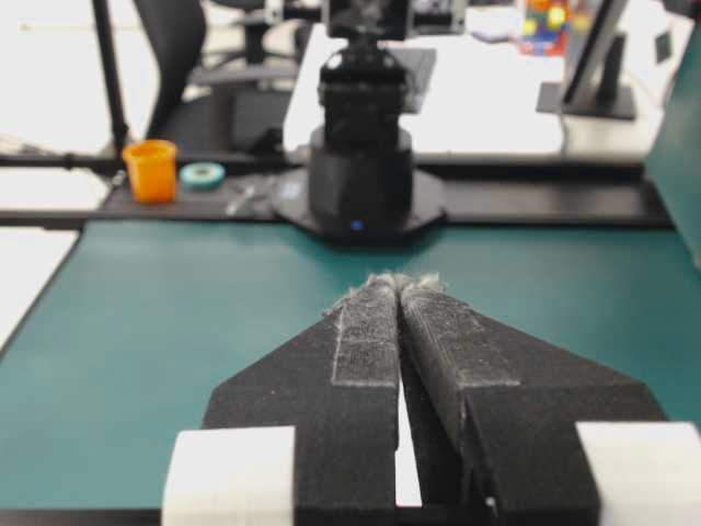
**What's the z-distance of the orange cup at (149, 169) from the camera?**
74.8 centimetres

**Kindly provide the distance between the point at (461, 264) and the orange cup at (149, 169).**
33.9 centimetres

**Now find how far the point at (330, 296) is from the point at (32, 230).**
32.6 centimetres

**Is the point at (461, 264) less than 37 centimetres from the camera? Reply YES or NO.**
NO

